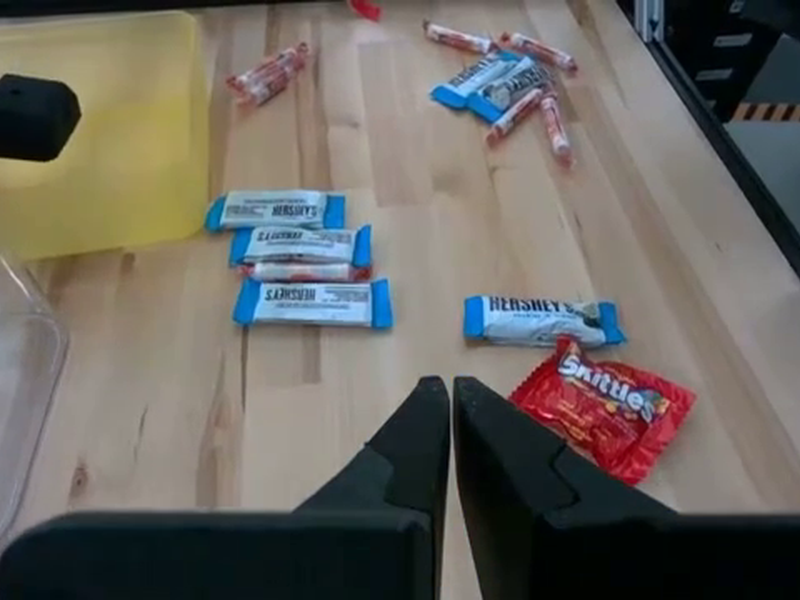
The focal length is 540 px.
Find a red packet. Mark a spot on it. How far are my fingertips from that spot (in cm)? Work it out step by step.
Where the fingertips would meet: at (451, 399), depth ≈ 11.0 cm
Red packet: at (605, 400), depth ≈ 28.9 cm
Ahead = object depth - fingertip depth = 28.9 - 11.0 = 17.9 cm
Right of the fingertips ≈ 10.0 cm
Down from the fingertips ≈ 3.2 cm
Total distance = √(ahead² + right² + down²) = √(17.9² + 10.0² + 3.2²) = 20.8 cm
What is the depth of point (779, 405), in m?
0.30
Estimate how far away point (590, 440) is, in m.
0.28
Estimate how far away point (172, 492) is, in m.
0.28
